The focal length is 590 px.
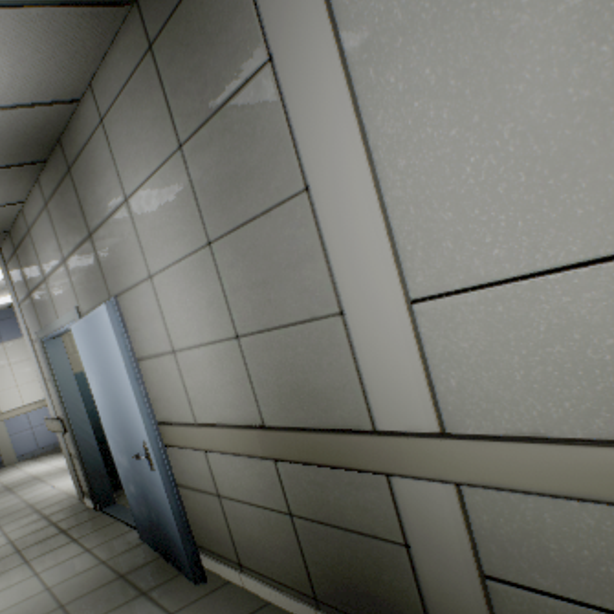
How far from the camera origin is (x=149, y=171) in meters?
3.26

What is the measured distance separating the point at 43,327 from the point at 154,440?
307 centimetres

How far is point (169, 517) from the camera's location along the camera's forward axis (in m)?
3.84

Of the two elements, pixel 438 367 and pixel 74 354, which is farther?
pixel 74 354

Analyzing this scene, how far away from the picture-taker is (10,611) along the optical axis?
13.4ft

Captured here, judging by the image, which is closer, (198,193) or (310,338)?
(310,338)

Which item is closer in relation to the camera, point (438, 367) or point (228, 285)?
point (438, 367)

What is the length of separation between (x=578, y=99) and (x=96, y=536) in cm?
549

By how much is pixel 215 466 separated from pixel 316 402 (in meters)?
1.29

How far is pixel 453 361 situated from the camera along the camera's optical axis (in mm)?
1983

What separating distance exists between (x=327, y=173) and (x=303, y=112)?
232 millimetres

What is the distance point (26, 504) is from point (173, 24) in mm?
7116

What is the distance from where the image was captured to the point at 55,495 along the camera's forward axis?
7.62 m

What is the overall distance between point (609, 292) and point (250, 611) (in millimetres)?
2758

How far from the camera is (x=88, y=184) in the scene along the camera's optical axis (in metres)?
3.99

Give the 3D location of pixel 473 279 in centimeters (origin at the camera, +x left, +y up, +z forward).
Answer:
(-48, 7, 186)

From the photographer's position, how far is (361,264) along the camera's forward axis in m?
2.15

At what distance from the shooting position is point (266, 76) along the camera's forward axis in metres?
2.34

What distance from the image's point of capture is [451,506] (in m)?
2.09

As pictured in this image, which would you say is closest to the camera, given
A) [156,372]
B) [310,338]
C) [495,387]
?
[495,387]

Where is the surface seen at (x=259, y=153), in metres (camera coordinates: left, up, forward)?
(0.21, 0.61, 2.48)

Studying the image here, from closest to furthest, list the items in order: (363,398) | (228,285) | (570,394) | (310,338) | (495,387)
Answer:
(570,394), (495,387), (363,398), (310,338), (228,285)

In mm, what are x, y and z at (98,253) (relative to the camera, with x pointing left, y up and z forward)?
(1547, 379, 4198)
